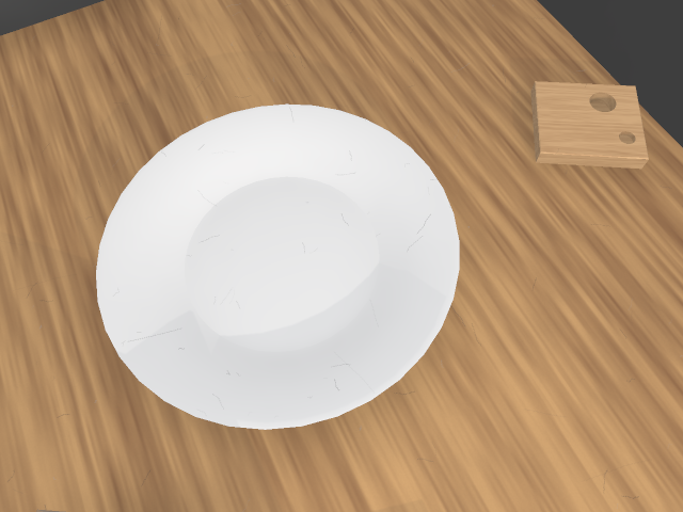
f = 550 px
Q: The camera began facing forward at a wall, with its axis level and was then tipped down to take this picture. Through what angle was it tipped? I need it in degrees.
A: Approx. 63 degrees
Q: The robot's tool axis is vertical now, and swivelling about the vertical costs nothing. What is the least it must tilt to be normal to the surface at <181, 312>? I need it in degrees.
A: Approx. 23 degrees
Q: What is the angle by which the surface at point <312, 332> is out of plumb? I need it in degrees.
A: Approx. 90 degrees
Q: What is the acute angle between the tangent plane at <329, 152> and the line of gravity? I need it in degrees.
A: Approx. 65 degrees
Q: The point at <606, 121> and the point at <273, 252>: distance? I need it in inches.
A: Approx. 8 inches
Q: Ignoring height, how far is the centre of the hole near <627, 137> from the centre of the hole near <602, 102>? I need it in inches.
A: Approx. 1 inch
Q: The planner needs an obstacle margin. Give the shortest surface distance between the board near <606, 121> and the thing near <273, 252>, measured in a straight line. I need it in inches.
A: Approx. 3 inches
